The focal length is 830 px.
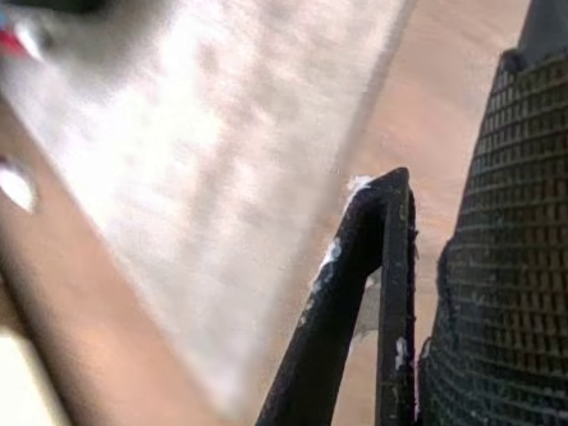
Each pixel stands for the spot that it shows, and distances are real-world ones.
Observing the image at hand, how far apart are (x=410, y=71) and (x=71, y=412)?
1843mm

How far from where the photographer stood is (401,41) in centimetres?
179.2

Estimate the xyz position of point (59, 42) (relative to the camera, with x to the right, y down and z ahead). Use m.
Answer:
(-0.833, -0.646, 3.347)

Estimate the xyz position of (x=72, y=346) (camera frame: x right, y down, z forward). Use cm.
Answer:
(-71.2, 46.2, 299.2)

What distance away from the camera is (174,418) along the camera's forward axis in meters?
2.391

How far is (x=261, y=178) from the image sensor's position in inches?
85.21

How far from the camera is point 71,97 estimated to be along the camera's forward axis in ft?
10.534

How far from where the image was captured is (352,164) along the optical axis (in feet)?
6.001

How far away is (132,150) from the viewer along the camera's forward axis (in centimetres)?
277.8

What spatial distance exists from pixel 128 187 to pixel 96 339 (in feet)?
1.707

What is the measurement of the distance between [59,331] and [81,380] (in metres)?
0.265

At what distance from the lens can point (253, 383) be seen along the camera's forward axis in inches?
82.13

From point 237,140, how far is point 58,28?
4.569ft

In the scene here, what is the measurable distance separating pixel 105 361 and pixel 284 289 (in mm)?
983

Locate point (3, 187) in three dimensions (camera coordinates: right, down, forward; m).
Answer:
(-1.144, -0.102, 3.682)

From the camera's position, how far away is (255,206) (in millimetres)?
2182

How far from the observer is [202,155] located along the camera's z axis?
7.953ft
